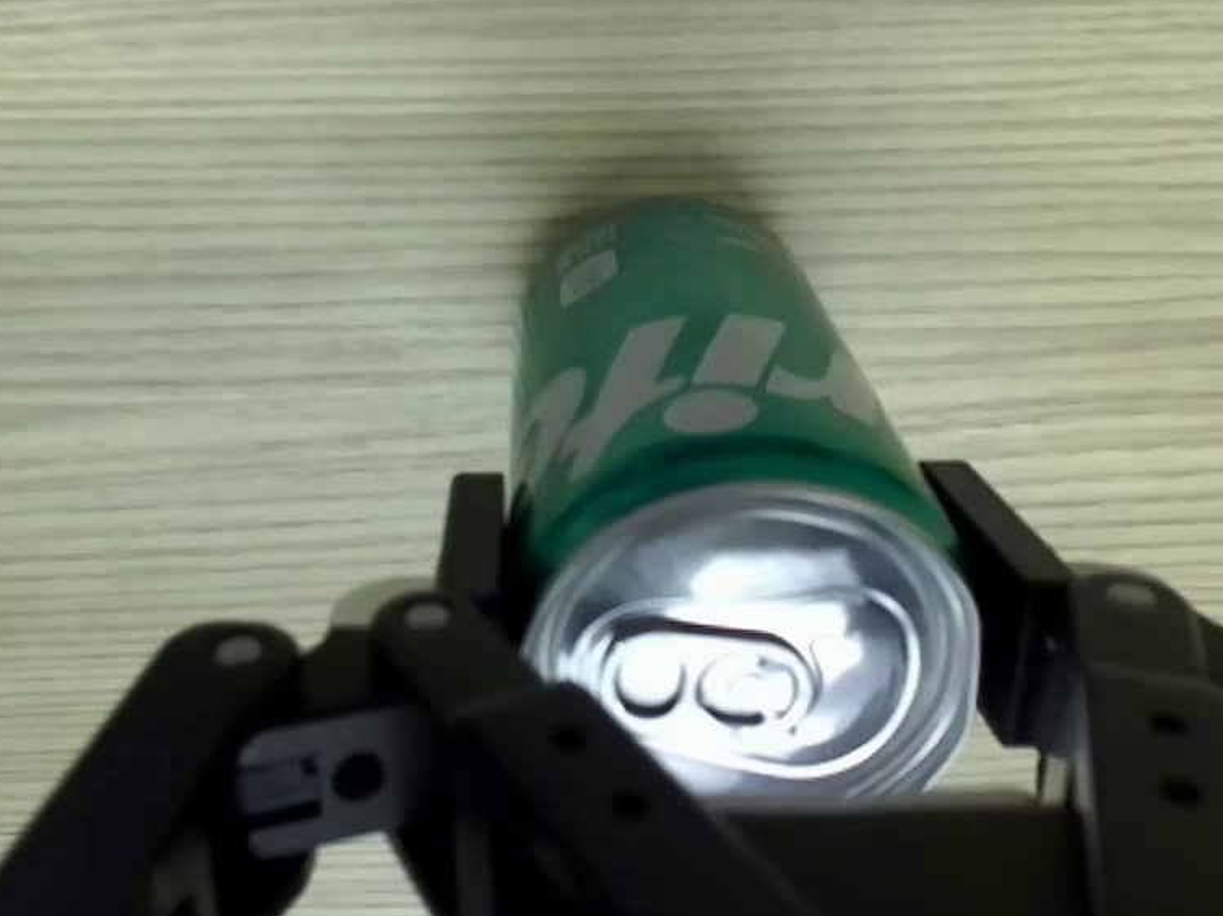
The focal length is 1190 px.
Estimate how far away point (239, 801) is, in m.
0.11
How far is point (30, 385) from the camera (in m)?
0.24
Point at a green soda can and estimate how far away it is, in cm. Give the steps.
Position in the image: (752, 611)
Opposite edges: (513, 517), (926, 486)
Apparent span = √((926 − 513)² + (517 − 486)²) = 414 px
Real span ≈ 4.9 cm
Depth = focal length × real span ÷ apparent span = 1190 × 4.9 ÷ 414 = 14.1 cm
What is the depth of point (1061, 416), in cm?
24.3
